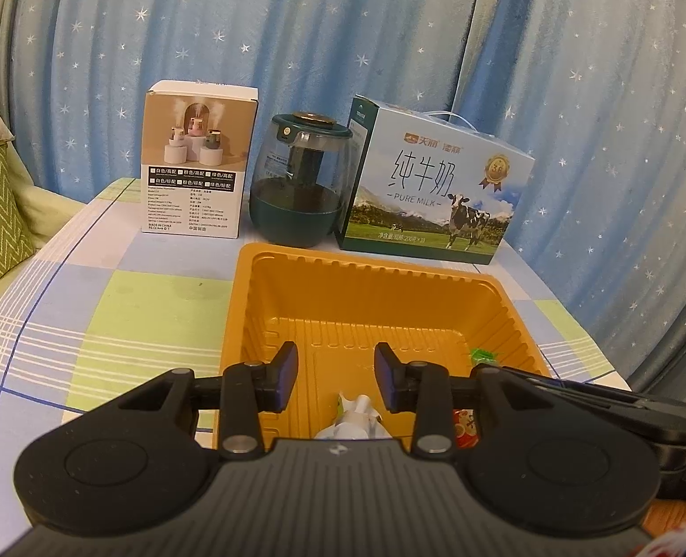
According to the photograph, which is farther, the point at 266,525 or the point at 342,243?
the point at 342,243

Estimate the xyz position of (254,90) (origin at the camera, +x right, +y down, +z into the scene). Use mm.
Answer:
(-114, -241, 364)

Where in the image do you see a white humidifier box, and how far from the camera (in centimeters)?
(198,161), 34.8 centimeters

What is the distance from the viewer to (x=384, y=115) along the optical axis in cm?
36.5

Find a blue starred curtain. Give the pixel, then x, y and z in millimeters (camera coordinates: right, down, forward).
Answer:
(390, 46), at (97, -466, 543)

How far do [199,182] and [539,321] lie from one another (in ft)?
1.691

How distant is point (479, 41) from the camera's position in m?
0.457

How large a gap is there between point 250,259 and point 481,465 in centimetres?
24.7

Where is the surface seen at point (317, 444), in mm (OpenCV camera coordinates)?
(-5, 34, 62)

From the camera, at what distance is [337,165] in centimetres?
40.5

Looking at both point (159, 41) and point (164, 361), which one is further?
point (159, 41)

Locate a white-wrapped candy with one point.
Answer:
[356, 416]

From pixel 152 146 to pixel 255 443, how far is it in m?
0.379

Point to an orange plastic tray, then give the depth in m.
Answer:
(368, 266), 0.306 m

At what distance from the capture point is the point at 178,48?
0.552 meters

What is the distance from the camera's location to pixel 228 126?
33.5cm

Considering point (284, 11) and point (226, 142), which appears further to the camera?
point (284, 11)

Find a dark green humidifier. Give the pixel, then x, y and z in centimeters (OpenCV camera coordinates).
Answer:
(302, 183), at (-5.3, -12.3, 41.6)

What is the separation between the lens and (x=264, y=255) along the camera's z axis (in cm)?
28.3

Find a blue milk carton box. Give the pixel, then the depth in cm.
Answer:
(434, 188), 43.7 cm

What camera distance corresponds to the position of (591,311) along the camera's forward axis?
89.0 cm

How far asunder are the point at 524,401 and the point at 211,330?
0.273m

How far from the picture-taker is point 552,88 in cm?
51.9
